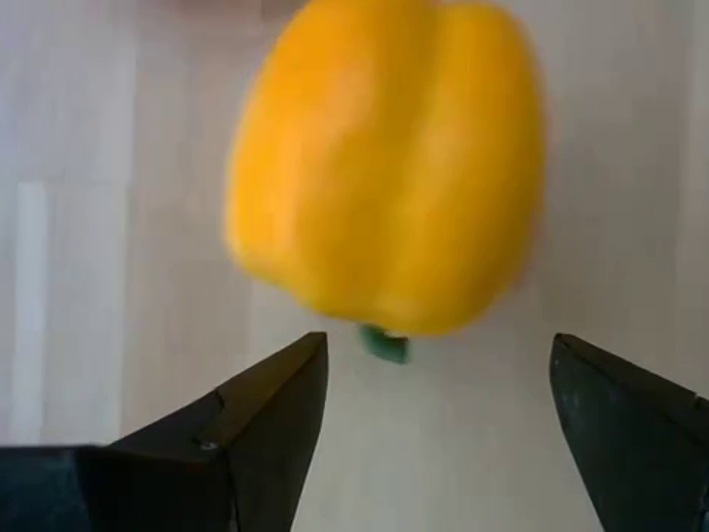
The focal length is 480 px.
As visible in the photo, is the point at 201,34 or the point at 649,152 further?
the point at 201,34

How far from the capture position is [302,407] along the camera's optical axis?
0.282ft

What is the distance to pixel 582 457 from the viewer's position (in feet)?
0.280

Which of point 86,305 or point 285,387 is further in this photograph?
point 86,305

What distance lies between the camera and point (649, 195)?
0.467ft

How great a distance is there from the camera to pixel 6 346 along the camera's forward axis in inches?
7.61

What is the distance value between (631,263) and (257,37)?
0.147 m

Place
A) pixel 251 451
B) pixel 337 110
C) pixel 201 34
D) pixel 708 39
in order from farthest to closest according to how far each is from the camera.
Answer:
pixel 201 34, pixel 708 39, pixel 337 110, pixel 251 451

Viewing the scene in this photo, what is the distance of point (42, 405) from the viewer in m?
0.190

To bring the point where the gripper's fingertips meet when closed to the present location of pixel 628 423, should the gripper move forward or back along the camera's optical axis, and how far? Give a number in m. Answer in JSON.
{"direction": "back", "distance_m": 0.039}

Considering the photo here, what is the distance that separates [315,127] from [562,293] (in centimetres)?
9.9

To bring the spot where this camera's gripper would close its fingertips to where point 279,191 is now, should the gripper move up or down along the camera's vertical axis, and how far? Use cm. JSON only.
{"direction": "up", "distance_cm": 3.5}

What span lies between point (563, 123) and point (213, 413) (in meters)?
0.135

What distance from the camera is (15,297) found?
192mm

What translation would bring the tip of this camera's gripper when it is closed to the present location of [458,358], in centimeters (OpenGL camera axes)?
(1.4, -1.0, -4.8)

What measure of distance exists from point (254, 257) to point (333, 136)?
0.107ft

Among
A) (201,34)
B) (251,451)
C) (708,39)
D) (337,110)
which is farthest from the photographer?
(201,34)

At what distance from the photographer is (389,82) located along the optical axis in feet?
0.304

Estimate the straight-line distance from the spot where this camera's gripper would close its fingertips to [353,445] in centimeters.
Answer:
7.3

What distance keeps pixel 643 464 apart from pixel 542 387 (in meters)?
0.088

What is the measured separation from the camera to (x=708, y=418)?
59mm

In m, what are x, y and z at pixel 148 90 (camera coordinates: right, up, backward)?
(-0.074, 0.063, -0.180)

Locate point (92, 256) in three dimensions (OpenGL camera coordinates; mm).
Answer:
(-96, 3, -185)

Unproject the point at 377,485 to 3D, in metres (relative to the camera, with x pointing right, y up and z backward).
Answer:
(0.008, -0.075, -0.163)

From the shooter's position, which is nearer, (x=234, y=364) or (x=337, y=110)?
(x=337, y=110)

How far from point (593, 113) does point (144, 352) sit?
176 millimetres

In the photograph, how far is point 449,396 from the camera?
157 mm
